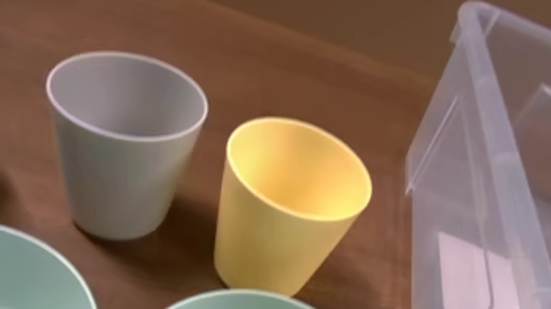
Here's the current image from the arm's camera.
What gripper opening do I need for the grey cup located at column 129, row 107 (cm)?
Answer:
7
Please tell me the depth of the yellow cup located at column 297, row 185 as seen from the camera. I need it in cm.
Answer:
30
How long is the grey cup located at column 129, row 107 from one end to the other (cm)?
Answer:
10
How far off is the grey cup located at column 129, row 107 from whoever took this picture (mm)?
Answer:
293
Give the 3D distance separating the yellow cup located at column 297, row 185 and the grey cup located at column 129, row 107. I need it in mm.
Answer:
107
